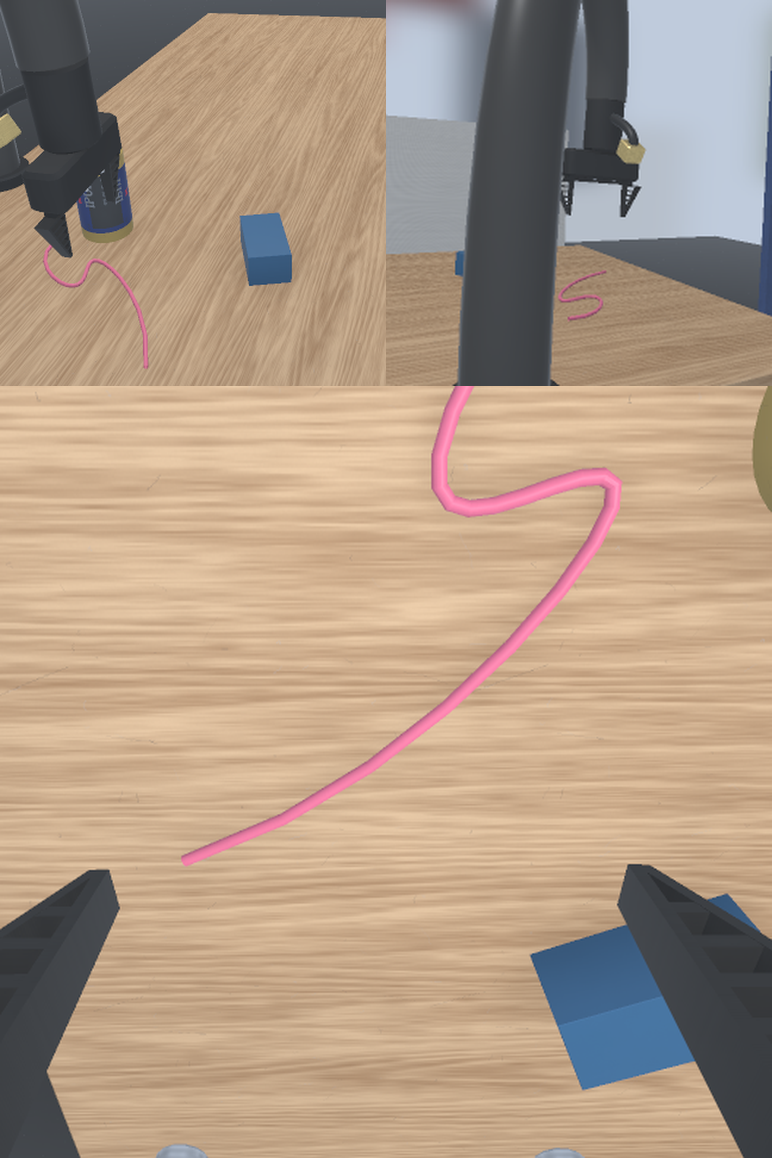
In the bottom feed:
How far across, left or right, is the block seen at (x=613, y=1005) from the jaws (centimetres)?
right by 10.3 centimeters
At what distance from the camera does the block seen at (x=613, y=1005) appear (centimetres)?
24.2 centimeters
